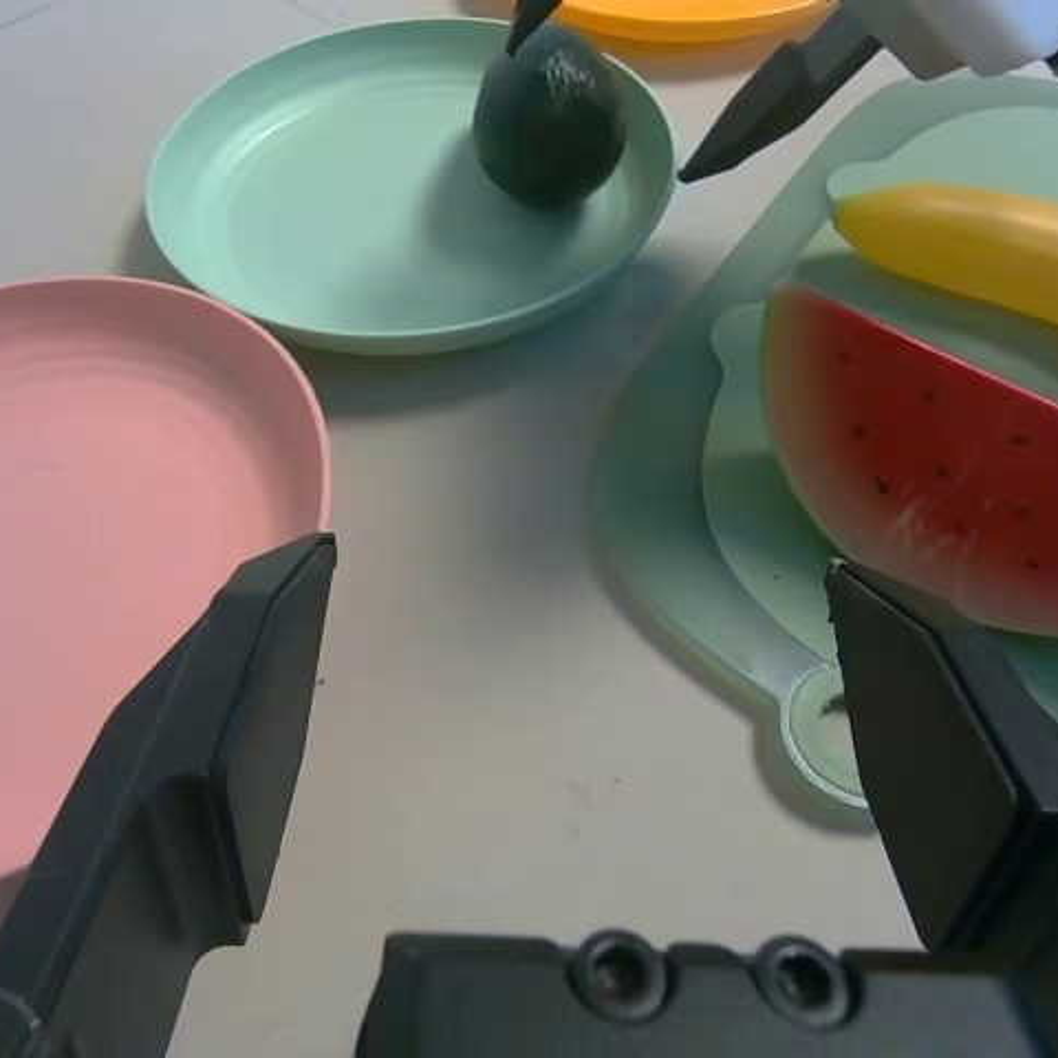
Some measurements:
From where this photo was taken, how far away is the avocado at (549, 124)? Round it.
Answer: Depth: 0.32 m.
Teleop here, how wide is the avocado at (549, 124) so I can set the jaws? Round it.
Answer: That'd be about 0.06 m.
